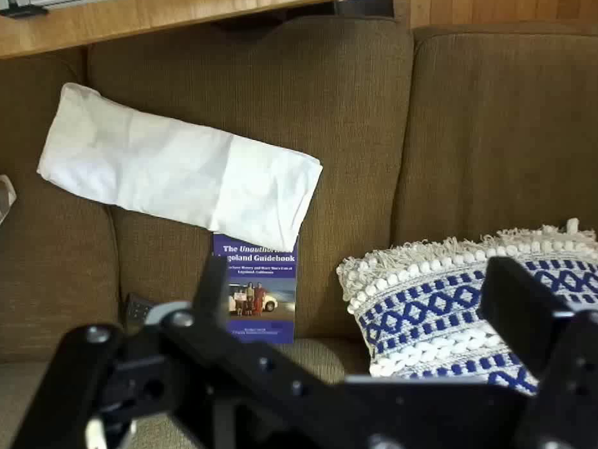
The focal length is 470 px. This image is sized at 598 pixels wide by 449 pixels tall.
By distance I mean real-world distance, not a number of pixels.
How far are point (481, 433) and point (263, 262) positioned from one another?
793mm

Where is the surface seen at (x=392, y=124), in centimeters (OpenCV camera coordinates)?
(15.6, -16.9, 81.3)

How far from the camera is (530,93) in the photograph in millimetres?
802

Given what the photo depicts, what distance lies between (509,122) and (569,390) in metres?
0.812

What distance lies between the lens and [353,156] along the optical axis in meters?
0.820

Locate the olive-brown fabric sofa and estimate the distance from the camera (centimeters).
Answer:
(353, 116), 79.5 centimeters

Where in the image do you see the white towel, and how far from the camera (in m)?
(179, 167), 0.799 m

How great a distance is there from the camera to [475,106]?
806mm

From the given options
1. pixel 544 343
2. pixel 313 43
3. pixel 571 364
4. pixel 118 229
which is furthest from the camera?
pixel 118 229

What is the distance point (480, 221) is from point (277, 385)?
849mm

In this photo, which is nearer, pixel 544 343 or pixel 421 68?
pixel 544 343

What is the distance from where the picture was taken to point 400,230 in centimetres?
87.4

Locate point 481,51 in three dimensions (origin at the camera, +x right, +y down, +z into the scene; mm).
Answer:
(291, -277, 783)

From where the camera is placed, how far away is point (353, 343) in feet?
3.043

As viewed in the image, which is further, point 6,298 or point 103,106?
point 6,298

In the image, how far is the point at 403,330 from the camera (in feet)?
2.520

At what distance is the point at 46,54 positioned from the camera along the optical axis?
753mm

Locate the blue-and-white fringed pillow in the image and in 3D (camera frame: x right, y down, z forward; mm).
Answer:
(423,308), at (198, 136, 778)

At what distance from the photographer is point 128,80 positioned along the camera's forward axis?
76.7 centimetres

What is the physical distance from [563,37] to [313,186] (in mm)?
458

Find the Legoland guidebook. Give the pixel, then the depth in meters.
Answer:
(262,295), 0.892 meters
